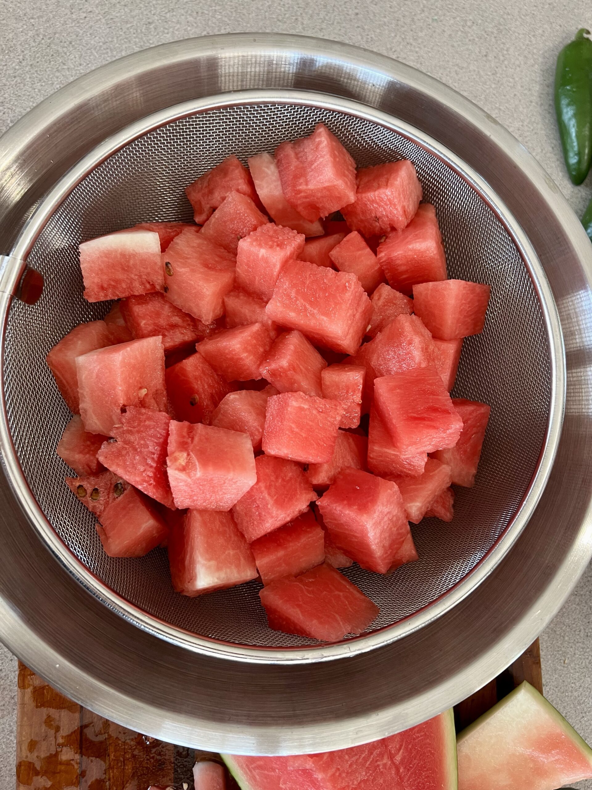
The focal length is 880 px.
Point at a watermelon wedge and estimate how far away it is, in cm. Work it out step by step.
Location: (277, 197)
Edges: (250, 156), (306, 235)
Size in pixels = sqrt((306 - 250)**2 + (235 - 156)**2) = 97 px
Physical size ~ 3.9 cm
Depth = focal length * physical size / size in pixels = 880 * 3.9 / 97 = 35.4 cm
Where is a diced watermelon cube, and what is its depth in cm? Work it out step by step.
Location: (317, 606)
Edges: (259, 596), (377, 611)
Size in pixels = sqrt((377 - 259)**2 + (611 - 596)**2) = 119 px
Physical size ~ 4.4 cm
Depth = focal length * physical size / size in pixels = 880 * 4.4 / 119 = 32.5 cm
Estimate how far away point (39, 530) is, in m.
0.308
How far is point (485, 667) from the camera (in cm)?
31.9
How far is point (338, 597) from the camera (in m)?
0.325
